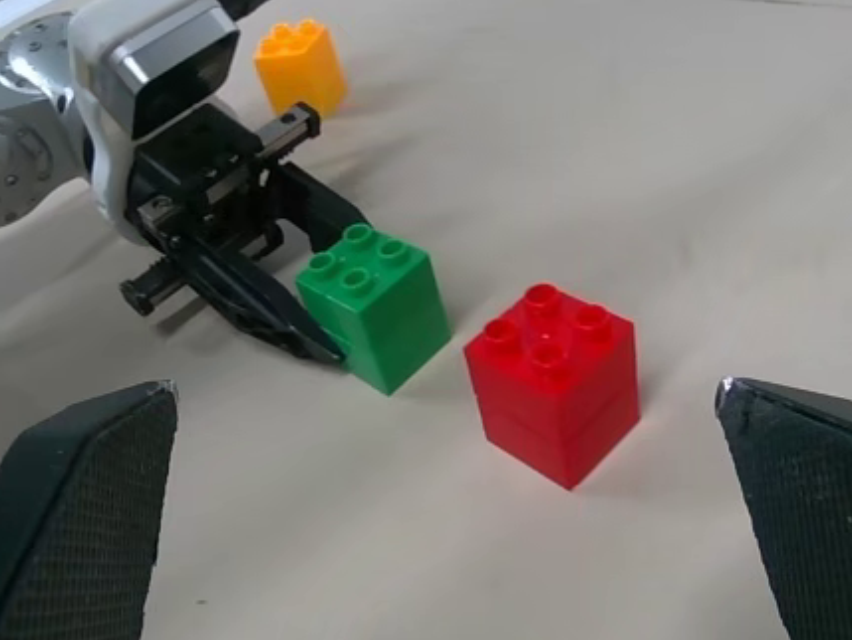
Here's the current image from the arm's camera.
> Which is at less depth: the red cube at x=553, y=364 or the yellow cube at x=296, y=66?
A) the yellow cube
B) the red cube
B)
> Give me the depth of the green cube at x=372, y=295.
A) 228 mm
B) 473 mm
A)
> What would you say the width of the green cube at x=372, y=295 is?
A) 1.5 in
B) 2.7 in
A)
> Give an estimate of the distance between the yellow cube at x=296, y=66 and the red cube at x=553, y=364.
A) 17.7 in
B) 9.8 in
B)
